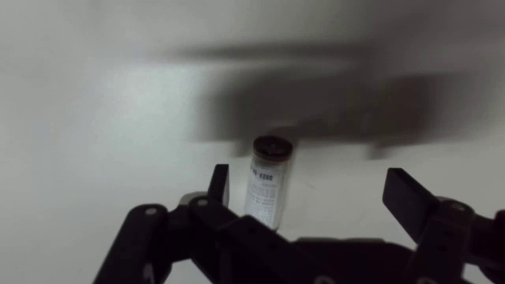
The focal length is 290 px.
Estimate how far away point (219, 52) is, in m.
0.162
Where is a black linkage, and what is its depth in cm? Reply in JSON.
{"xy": [256, 240], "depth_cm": 8.7}
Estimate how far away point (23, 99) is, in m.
0.171
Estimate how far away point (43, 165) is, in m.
0.189
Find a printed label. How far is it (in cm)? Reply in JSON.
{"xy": [261, 197], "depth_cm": 17.9}
